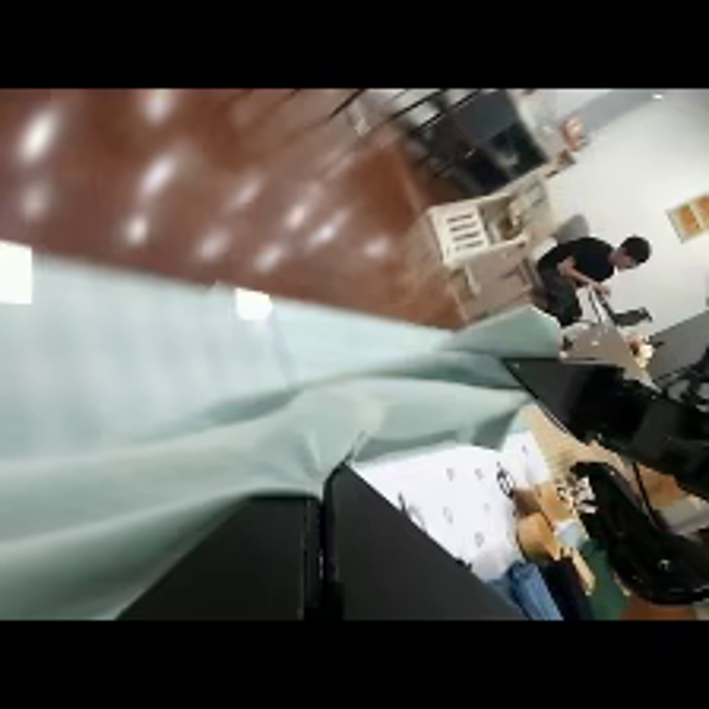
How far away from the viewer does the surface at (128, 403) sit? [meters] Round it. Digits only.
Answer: 0.77
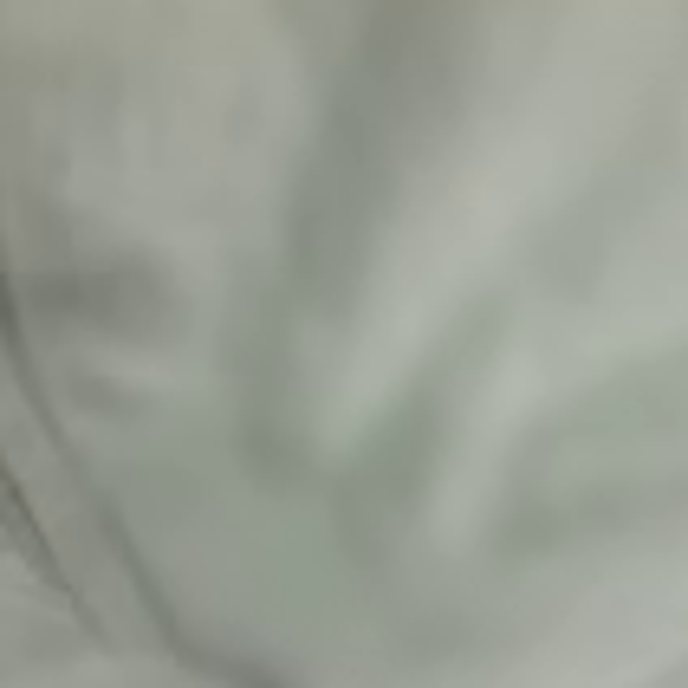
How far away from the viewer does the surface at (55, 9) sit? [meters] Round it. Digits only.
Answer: 0.18
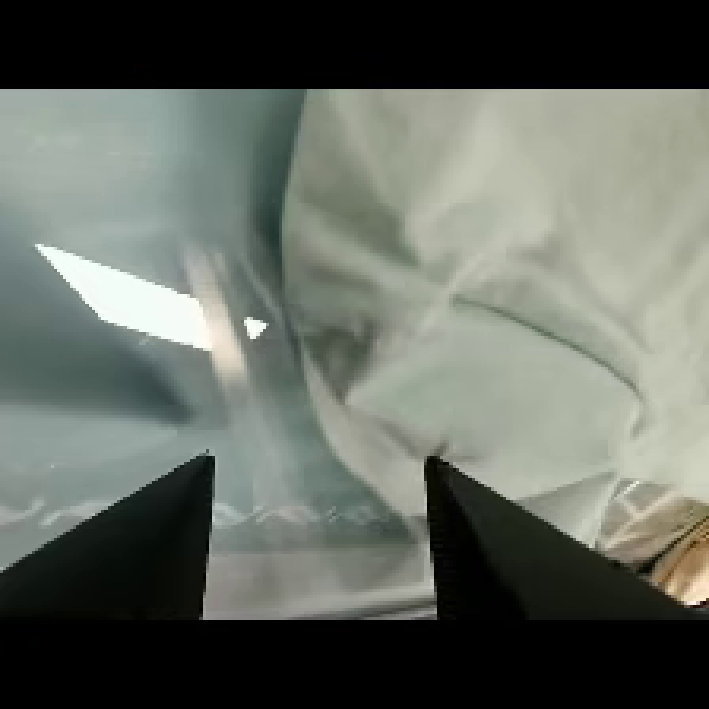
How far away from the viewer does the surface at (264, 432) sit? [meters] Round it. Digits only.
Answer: 0.20
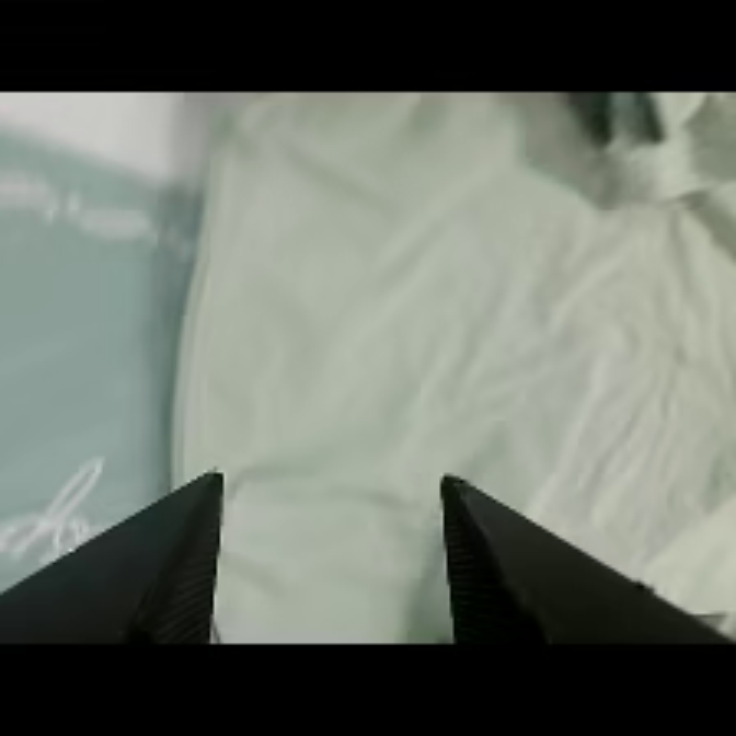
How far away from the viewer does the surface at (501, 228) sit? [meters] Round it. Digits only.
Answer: 0.36
